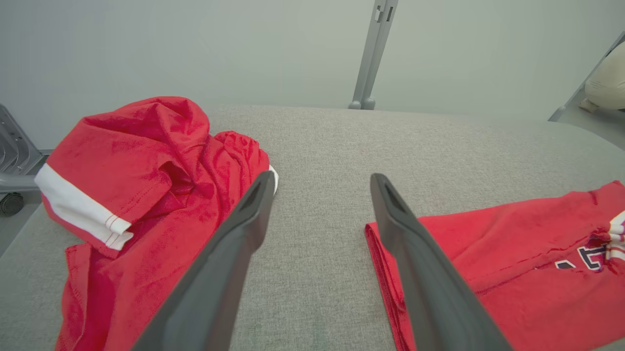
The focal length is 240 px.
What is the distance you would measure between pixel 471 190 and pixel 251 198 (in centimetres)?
30.8

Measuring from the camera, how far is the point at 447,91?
0.783m

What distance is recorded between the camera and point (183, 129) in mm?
252

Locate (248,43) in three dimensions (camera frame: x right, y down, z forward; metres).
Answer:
(-0.153, -0.312, 0.584)

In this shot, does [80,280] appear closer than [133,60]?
Yes

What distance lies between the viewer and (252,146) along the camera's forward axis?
0.937 feet

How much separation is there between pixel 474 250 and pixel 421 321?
202 millimetres

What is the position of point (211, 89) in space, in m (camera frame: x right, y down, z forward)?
(-0.268, -0.215, 0.642)

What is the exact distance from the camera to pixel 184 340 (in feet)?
0.173

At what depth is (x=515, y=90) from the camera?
0.823 metres

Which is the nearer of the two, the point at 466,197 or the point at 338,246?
the point at 338,246

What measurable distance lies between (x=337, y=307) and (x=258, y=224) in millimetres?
150

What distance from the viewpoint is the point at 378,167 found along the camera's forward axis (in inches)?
12.28

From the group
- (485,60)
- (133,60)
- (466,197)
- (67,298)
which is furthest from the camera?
(485,60)

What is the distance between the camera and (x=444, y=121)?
17.70 inches

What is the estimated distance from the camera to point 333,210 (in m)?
0.255

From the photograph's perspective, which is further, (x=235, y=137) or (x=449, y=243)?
(x=235, y=137)

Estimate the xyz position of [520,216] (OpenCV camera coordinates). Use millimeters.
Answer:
(224, 51, 246)

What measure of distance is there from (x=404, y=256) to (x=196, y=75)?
68.4cm

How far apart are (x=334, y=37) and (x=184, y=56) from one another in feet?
1.243

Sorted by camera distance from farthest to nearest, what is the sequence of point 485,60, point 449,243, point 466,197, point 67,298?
point 485,60
point 466,197
point 449,243
point 67,298

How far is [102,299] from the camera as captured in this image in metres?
0.163

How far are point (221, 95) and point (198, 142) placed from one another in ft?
1.559
